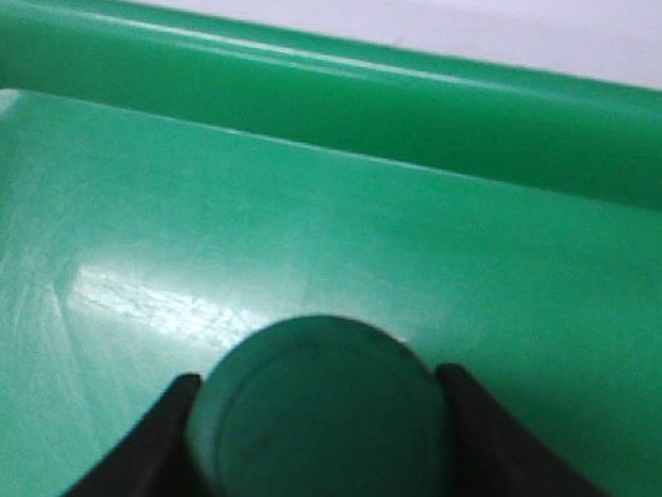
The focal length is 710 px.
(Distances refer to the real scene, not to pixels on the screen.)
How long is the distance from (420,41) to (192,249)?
3.28 inches

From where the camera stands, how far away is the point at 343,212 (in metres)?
0.19

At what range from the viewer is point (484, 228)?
0.18 m

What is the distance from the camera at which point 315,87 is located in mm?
173

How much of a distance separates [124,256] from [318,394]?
0.11 metres

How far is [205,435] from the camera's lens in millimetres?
94

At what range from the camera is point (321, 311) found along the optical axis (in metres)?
0.18

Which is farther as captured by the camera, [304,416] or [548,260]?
[548,260]

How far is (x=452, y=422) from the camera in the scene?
99 millimetres

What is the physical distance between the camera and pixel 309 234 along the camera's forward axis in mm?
188

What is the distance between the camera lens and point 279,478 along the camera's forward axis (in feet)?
0.30

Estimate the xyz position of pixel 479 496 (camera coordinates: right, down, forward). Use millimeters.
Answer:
(18, 30, 89)

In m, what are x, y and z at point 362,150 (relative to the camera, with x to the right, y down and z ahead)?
(0.008, -0.026, 0.188)

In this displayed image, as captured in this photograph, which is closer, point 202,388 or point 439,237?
point 202,388

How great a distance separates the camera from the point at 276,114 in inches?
7.23

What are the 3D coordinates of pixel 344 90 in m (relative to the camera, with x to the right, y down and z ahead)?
(0.003, -0.038, 0.171)

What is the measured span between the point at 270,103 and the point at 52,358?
88 millimetres

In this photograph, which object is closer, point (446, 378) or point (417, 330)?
point (446, 378)

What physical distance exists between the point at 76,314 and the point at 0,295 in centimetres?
2.2

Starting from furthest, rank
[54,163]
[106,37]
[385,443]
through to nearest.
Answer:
[54,163]
[106,37]
[385,443]

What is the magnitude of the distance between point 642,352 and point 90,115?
0.515ft

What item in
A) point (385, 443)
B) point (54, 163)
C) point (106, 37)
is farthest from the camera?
point (54, 163)

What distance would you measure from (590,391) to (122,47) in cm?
14.2
